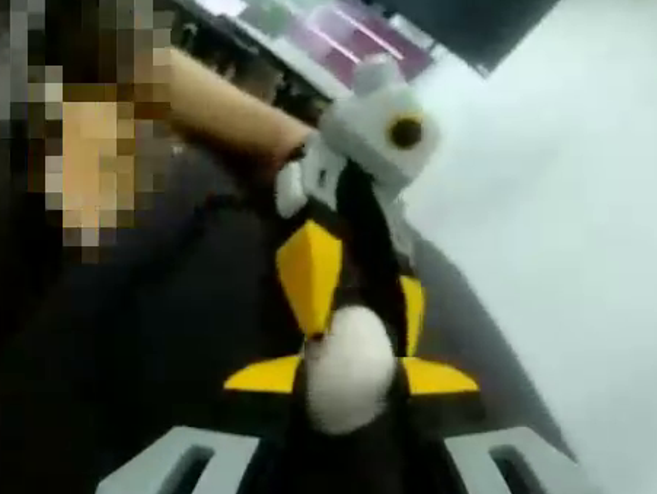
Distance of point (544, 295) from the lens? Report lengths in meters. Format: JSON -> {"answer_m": 0.585}
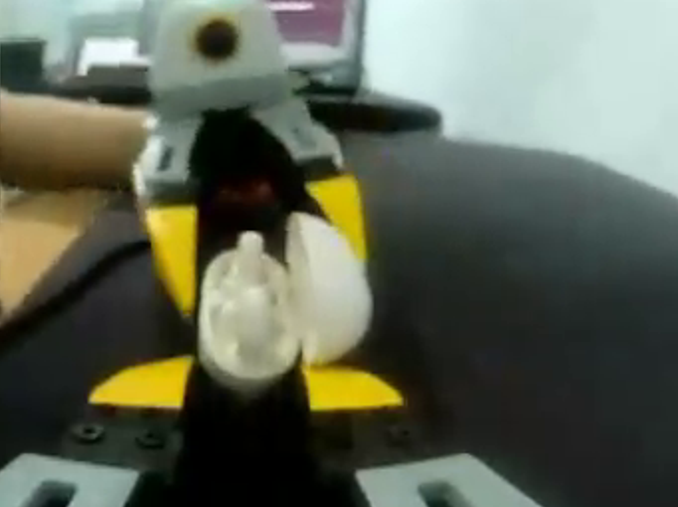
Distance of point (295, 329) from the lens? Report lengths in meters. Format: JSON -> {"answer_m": 0.118}
